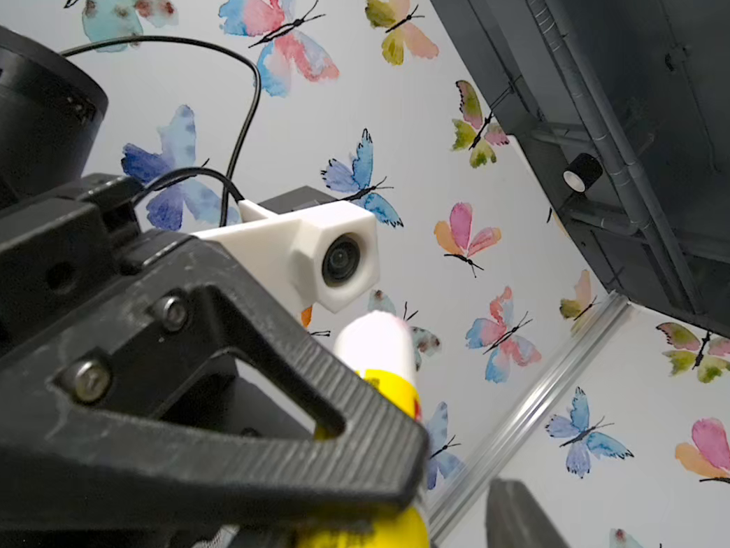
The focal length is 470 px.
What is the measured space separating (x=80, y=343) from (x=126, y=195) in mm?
42

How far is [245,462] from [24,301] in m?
0.053

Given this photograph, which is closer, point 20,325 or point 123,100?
point 20,325

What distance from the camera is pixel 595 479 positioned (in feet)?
2.272

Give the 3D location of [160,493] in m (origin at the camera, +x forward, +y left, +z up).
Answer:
(0.075, 0.031, -0.031)

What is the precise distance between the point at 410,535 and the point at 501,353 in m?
0.753

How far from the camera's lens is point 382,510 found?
0.074 m

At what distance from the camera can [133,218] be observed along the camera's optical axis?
12.0cm

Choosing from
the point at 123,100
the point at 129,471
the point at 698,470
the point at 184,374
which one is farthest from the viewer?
the point at 698,470

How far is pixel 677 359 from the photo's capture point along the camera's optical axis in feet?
2.345

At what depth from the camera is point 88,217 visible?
10.0 cm

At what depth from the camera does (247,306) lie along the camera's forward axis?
0.333 ft

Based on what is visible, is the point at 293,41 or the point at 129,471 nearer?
the point at 129,471

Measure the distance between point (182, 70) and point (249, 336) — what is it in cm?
52.1

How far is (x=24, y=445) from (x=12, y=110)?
0.370 ft

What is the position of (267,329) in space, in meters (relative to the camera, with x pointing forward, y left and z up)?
(0.098, 0.020, -0.010)

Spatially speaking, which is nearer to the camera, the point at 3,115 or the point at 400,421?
the point at 400,421

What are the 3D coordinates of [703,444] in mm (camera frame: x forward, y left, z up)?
(626, -456, -211)

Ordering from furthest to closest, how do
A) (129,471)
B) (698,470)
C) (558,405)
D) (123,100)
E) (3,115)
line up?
(558,405)
(698,470)
(123,100)
(3,115)
(129,471)

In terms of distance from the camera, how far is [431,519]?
0.805 m

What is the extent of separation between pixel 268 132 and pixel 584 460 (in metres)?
0.641

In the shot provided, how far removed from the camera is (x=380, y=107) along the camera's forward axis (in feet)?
2.091

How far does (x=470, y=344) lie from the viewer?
77.3cm
